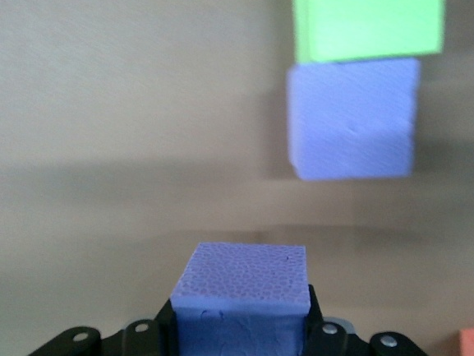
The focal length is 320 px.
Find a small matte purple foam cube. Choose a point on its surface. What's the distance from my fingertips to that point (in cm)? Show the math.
Where the fingertips would meet: at (245, 309), depth: about 16.4 cm
Small matte purple foam cube: at (240, 297), depth: about 13.0 cm
Forward = object depth - fingertip depth = 13.0 - 16.4 = -3.4 cm
Right of the fingertips: about 0.0 cm
Down from the fingertips: about -1.8 cm
Total distance = sqrt(forward^2 + right^2 + down^2) = sqrt((-3.4)^2 + 0.0^2 + (-1.8)^2) = 3.8 cm
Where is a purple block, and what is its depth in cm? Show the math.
Position in the image: (353, 109)
Opposite edges: (288, 122), (414, 117)
Size in pixels = sqrt((414 - 288)^2 + (122 - 117)^2) = 126 px
Physical size: about 6.4 cm
Depth = focal length * physical size / size in pixels = 320 * 6.4 / 126 = 16.3 cm
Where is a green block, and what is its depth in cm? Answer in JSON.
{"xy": [343, 25], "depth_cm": 14.7}
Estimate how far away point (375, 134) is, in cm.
16.4
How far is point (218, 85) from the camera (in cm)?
20.9
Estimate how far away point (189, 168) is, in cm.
22.4
